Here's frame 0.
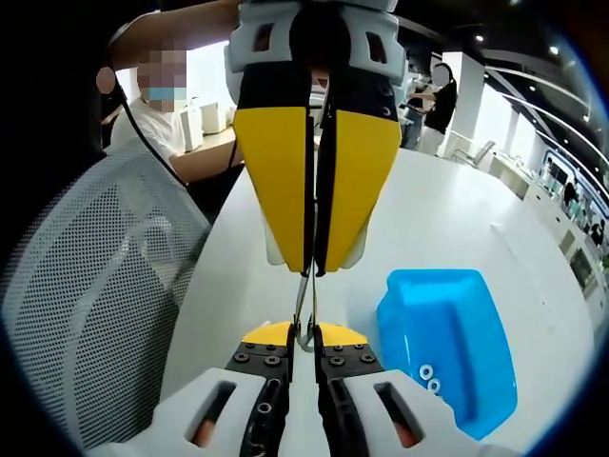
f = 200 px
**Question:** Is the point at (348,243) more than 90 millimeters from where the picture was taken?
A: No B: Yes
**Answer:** A

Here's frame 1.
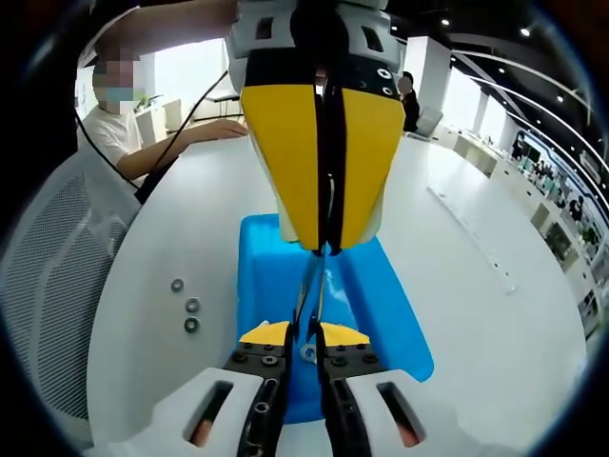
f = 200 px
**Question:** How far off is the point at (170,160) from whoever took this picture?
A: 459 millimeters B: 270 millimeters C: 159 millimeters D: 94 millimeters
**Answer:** A

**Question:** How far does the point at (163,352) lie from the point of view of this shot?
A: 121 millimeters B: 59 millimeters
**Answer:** A

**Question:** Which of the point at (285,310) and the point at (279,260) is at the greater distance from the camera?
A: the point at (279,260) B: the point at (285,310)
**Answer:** A

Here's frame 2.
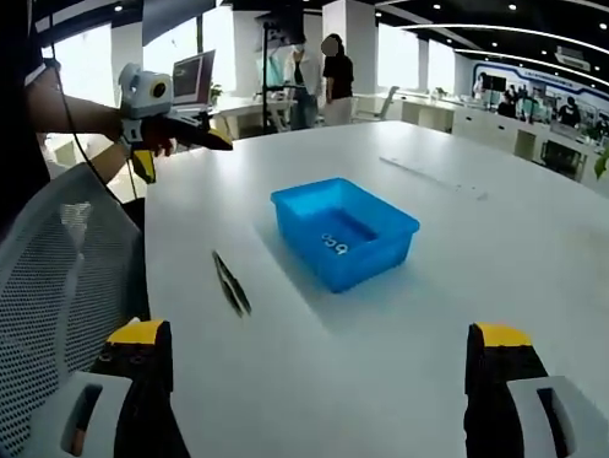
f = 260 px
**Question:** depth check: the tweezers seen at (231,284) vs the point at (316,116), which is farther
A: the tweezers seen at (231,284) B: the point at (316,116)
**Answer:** B

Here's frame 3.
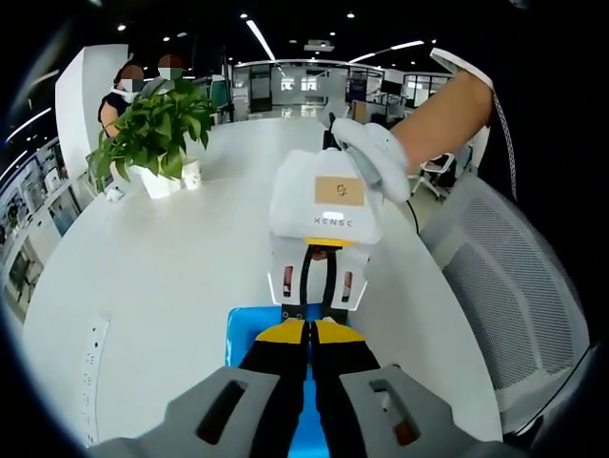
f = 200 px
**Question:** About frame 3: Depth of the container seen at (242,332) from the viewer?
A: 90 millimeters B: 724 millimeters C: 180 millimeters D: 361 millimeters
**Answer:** C

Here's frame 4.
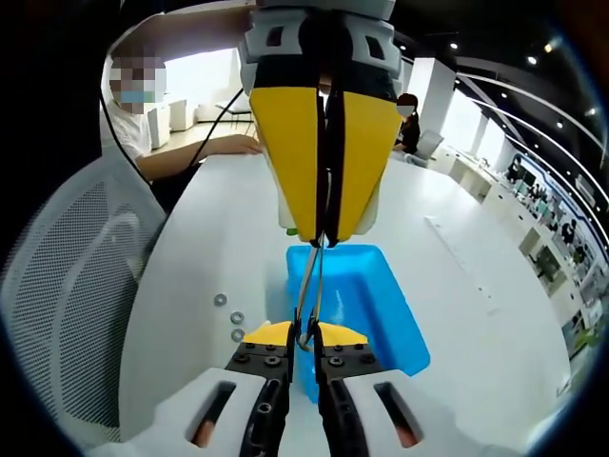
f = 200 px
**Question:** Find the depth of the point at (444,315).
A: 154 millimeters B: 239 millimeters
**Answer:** B

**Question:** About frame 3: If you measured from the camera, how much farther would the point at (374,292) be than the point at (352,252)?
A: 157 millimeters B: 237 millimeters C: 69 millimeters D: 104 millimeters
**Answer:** D

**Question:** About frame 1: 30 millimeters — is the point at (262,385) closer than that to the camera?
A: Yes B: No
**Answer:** B

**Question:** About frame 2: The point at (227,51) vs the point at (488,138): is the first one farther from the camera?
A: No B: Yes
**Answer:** B

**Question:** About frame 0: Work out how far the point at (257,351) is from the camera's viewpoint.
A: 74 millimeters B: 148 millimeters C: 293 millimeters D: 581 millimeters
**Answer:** A

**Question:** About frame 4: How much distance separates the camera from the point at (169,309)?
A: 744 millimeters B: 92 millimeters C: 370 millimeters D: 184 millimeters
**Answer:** D

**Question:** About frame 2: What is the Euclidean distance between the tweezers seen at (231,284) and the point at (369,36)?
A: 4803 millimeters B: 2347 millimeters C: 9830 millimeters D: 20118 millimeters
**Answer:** A

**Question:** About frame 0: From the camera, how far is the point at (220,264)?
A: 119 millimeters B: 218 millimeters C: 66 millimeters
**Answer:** B

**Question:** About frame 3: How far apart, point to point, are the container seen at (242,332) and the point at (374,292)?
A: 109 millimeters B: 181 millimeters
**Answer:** B

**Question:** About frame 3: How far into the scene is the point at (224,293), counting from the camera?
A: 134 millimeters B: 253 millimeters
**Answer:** B

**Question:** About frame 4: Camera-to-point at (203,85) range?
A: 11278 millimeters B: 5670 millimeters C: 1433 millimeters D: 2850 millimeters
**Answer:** D

